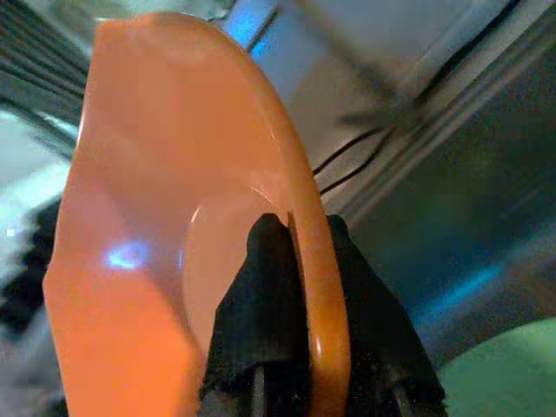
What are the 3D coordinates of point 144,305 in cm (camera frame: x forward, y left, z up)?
(19.6, 7.6, -5.8)

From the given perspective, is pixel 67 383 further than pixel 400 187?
No

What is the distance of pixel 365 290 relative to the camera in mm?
63

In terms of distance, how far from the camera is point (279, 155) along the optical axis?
0.072 metres

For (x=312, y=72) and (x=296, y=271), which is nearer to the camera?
(x=296, y=271)

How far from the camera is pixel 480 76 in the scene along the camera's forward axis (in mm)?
325

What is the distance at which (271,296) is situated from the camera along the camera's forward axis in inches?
2.41

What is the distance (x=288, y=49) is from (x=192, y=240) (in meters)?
0.286

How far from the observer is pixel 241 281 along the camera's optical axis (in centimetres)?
6.7

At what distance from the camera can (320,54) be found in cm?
38.0

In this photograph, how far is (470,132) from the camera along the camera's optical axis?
12.75 inches

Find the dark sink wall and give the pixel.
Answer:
(452,208)

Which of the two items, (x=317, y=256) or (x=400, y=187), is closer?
(x=317, y=256)

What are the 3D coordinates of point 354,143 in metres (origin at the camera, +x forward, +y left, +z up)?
(0.418, -0.092, 0.074)

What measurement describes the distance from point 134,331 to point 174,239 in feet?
0.189

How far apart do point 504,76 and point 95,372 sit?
382 mm

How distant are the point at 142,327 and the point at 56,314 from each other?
57 millimetres

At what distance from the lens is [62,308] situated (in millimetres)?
204
